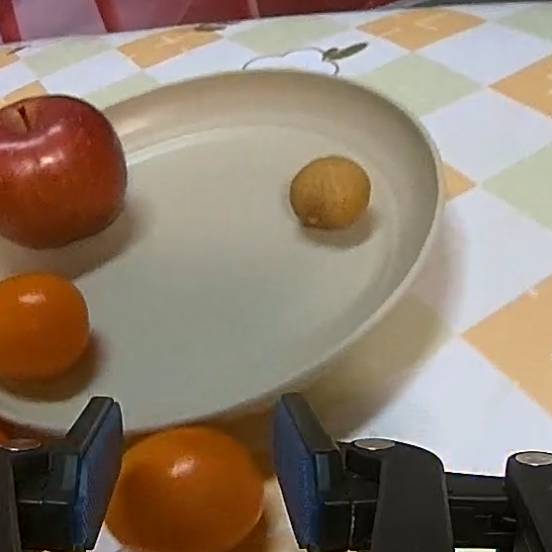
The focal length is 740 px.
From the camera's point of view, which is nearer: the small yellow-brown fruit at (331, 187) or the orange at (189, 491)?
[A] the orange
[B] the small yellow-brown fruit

A

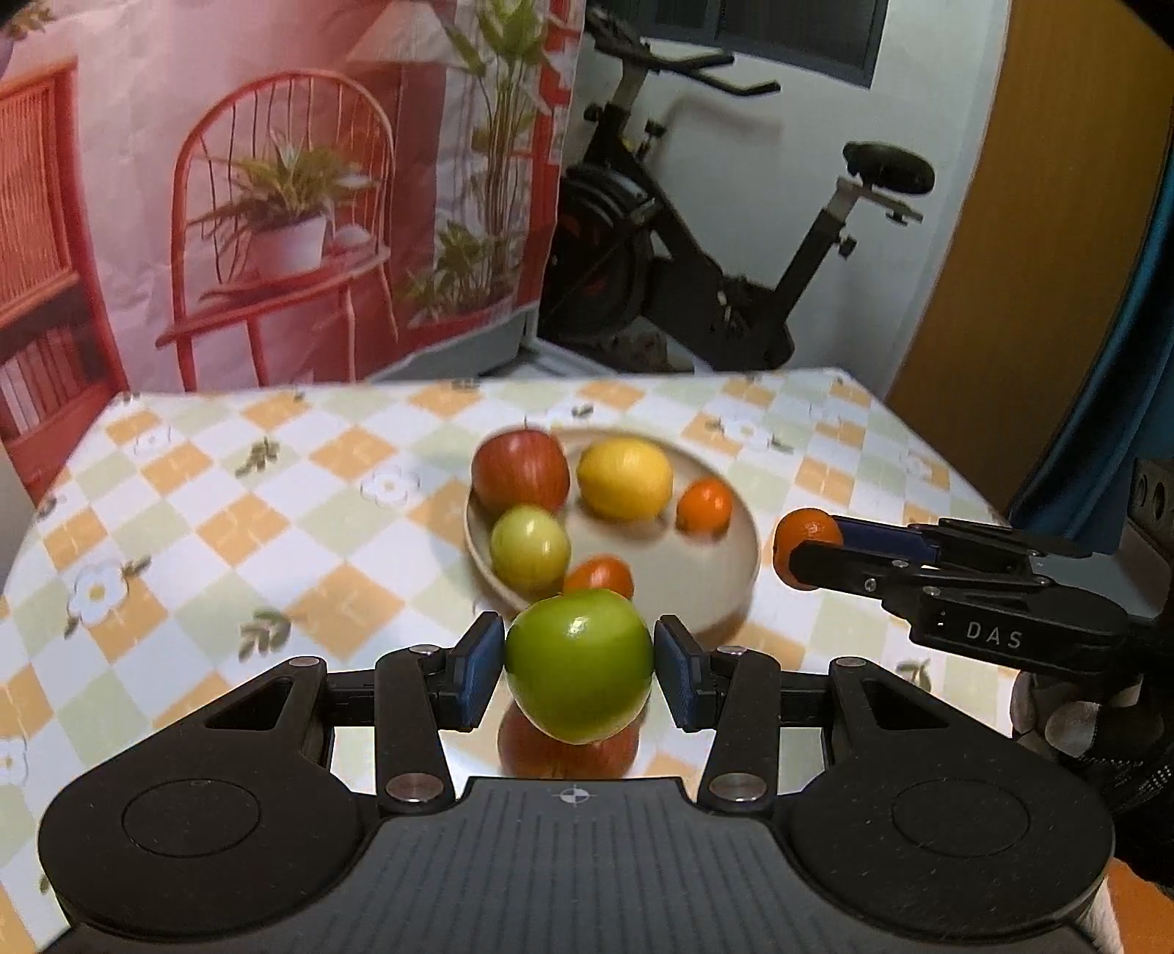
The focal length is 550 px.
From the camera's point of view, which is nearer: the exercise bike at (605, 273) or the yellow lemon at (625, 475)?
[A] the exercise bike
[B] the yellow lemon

B

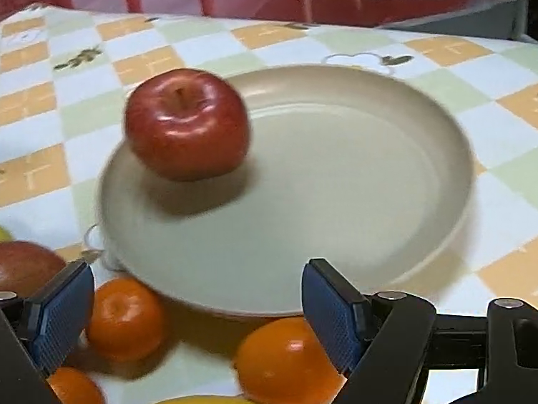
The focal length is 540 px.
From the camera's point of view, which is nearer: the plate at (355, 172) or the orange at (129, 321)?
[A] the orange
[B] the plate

A

